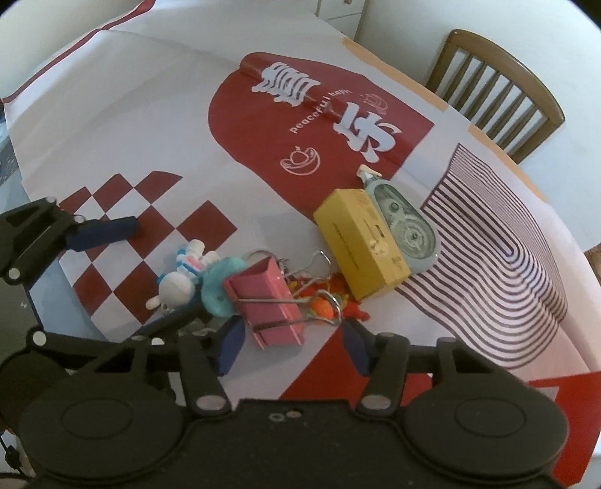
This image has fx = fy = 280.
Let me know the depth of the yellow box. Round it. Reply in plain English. I'd say 17 cm.
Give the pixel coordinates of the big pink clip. 269,302
